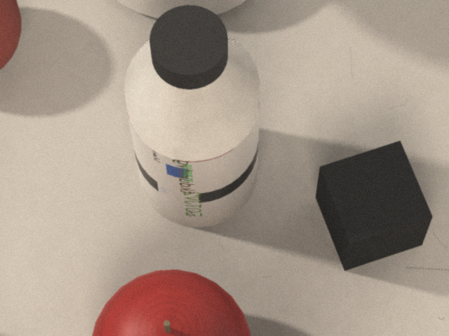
Report the depth value at the cube near (x=372, y=205). Measure in inches. Digits only. Answer: 24.3
Report the depth value at the bottle near (x=194, y=118). Measure in inches. Digits only. Answer: 22.0
Report the depth value at the surface at (x=305, y=58). Measure in inches. Digits only. Answer: 27.1
Report the depth value at the surface at (x=183, y=206). Measure in inches. Digits only. Answer: 24.9
Report the depth value at the surface at (x=153, y=72). Measure in inches. Digits only. Answer: 21.9
